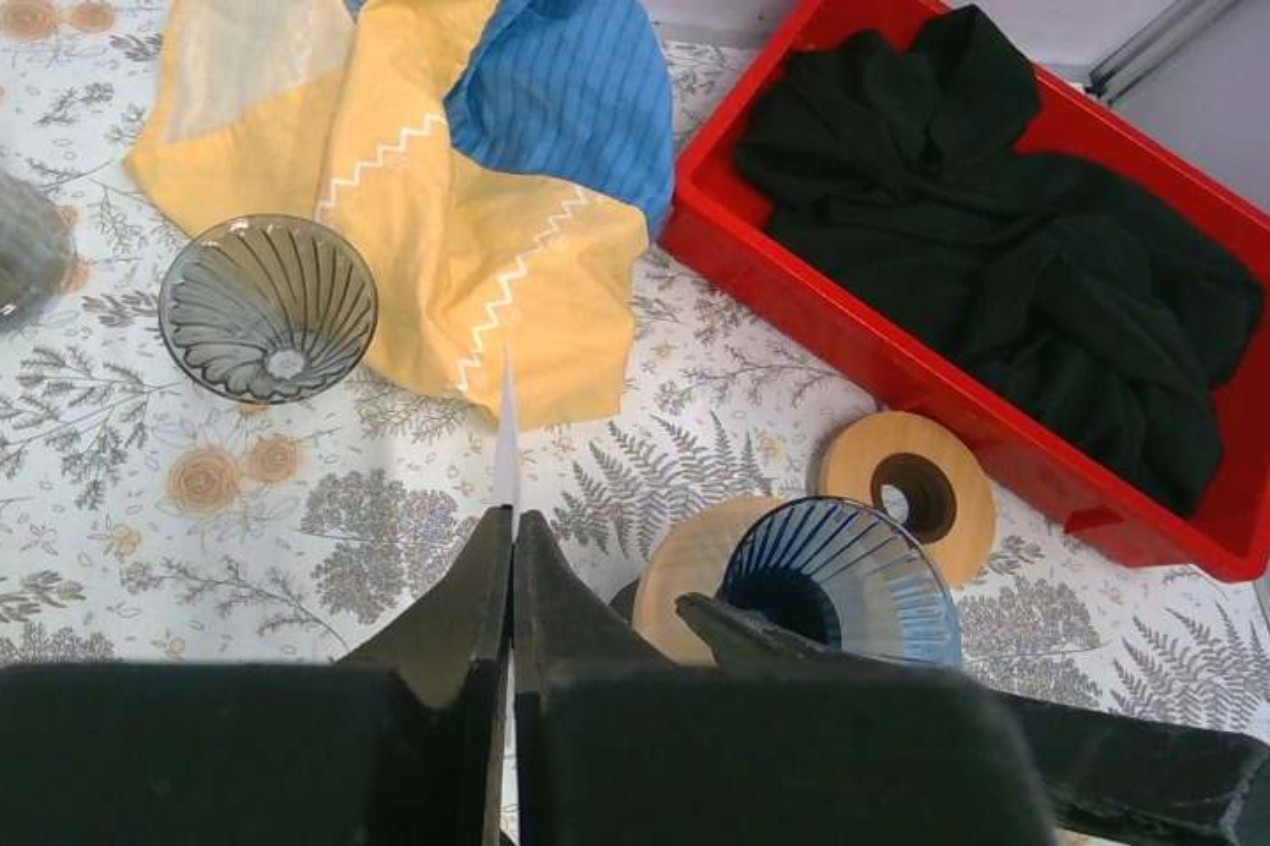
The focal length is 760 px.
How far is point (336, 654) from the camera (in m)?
0.423
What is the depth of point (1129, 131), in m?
0.557
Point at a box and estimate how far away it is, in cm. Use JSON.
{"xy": [713, 238], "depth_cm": 49.6}
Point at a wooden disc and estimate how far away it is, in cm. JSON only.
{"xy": [895, 448], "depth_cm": 49.8}
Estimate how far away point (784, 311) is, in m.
0.515
